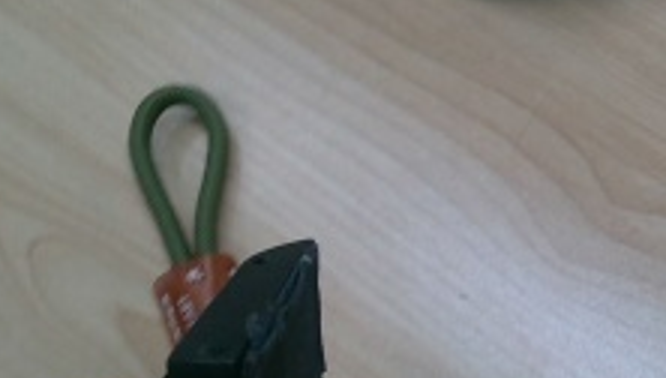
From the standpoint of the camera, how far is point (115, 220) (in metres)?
0.231

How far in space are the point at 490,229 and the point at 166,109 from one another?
123 millimetres

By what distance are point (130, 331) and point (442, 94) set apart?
12.7 cm

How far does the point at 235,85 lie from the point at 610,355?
158mm

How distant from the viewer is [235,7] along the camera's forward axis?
261 mm

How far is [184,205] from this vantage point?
0.748ft

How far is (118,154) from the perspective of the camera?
0.242 metres

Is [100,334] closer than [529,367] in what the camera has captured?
No

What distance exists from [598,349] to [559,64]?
3.97 inches

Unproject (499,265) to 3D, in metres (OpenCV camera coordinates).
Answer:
(0.051, 0.024, 0.196)

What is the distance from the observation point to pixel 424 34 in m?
0.239

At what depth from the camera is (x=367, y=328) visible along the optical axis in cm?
19.6

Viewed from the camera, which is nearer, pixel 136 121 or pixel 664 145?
pixel 664 145

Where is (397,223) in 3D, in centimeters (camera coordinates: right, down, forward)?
(2.1, 1.1, 20.9)

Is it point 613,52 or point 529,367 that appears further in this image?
point 613,52

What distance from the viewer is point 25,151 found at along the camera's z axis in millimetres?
251

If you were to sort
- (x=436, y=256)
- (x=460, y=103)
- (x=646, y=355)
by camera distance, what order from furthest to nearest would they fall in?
(x=460, y=103) > (x=436, y=256) > (x=646, y=355)

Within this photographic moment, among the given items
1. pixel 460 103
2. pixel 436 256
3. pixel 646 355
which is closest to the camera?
pixel 646 355

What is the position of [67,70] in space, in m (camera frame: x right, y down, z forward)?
(-0.096, -0.043, 0.264)

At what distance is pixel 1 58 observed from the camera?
272 millimetres

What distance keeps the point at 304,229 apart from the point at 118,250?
0.201ft

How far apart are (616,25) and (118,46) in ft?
0.600

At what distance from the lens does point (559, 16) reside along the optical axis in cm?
23.2
